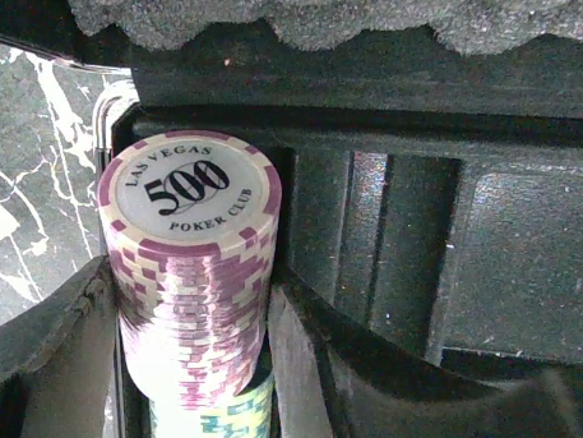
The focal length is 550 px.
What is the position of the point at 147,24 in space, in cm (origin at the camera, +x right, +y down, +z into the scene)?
(-3.2, -4.3, 11.8)

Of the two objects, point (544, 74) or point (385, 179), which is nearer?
point (544, 74)

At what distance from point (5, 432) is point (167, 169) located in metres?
0.072

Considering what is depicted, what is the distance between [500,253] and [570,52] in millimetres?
72

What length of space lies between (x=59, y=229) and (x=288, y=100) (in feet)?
0.345

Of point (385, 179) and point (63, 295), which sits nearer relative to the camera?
point (63, 295)

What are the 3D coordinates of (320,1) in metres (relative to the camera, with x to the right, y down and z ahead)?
(0.005, -0.038, 0.096)

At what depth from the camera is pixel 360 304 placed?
182 mm

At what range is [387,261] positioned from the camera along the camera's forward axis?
0.177m

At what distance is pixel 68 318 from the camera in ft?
0.305

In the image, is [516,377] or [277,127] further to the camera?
[516,377]

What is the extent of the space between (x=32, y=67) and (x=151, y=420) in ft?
0.399

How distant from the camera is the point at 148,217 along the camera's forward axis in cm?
11.3

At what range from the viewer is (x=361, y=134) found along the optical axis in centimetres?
13.5

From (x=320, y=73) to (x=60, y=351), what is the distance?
8.4 centimetres

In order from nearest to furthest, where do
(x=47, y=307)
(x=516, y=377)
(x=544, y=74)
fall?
(x=47, y=307), (x=544, y=74), (x=516, y=377)

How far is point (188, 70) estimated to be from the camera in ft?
0.424

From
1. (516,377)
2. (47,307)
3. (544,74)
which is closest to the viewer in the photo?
(47,307)

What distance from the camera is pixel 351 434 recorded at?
2.76 inches

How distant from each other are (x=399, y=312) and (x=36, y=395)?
132 mm

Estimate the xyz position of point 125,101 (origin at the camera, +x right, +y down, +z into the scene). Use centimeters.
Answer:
(-4.3, -3.1, 13.9)

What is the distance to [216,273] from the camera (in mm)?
115

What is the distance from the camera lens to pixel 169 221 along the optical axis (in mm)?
113
